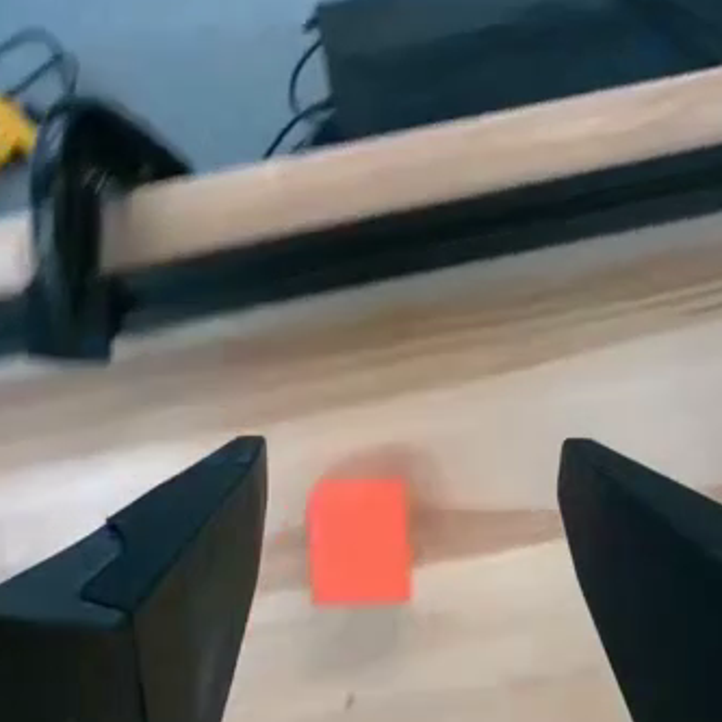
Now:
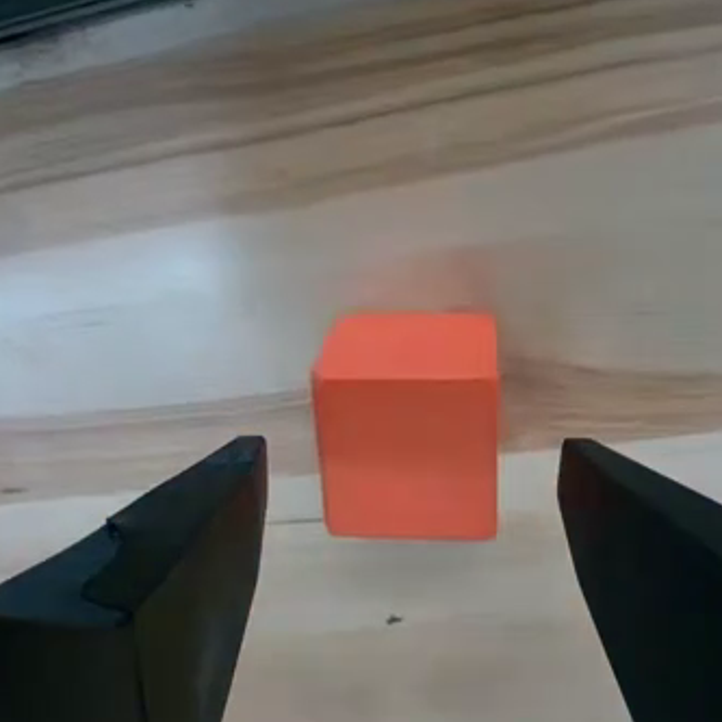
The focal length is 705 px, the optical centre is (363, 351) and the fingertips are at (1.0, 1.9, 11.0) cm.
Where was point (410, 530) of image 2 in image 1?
[363, 595]
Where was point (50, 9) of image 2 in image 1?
[167, 321]
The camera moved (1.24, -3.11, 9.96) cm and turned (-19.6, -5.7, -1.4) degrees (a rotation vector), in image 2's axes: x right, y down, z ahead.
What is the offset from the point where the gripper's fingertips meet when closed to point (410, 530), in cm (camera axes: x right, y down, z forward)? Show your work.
Match in image 1: (363, 595)
Lens distortion: small
Without the rotation = (363, 595) rotated by (19.6, 5.7, 1.4) degrees = (429, 346)
Shift in y = 346 - 530 = -184 px
Pixels from centre = 346 - 351 = -5 px
Depth = (focal length × move down - pixels from centre × move ahead) / shift = (705 × (-3.11) - (-5) × 9.96) / (-184) = (-2192.55 - (-49.8)) / (-184) = -2142.75 / (-184) = 11.6 cm
Right of the camera = (x - centre x) × depth / focal length = (410 - 363) × 11.6 / 705 = 0.8 cm
Down from the camera = (y - centre y) × depth / focal length = (530 - 351) × 11.6 / 705 = 2.9 cm
From the fingertips = (right, down, depth) - fingertips = (0.8, 2.9, 11.6) - (1.0, 1.9, 11.0) = (-0.2, 1.0, 0.6) cm
Would the fingertips close on that exact spot? maybe
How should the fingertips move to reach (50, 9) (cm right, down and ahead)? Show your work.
Match in image 1: (167, 321)
Lens distortion: small
Without the rotation = (167, 321) rotated by (19.6, 5.7, 1.4) degrees = (233, 65)
Shift in x = 233 - 50 = 183 px
Pixels from centre = 233 - 363 = -130 px
Depth = (focal length × move right - pixels from centre × move ahead) / shift = (705 × 1.24 - (-130) × 9.96) / 183 = (874.2 - (-1294.8)) / 183 = 2169 / 183 = 11.9 cm
Right of the camera = (x - centre x) × depth / focal length = (50 - 363) × 11.9 / 705 = -5.3 cm
Down from the camera = (y - centre y) × depth / focal length = (9 - 351) × 11.9 / 705 = -5.8 cm
From the fingertips = (right, down, depth) - fingertips = (-5.3, -5.8, 11.9) - (1.0, 1.9, 11.0) = (-6.3, -7.7, 0.9) cm
Would the fingertips close on that exact spot? no
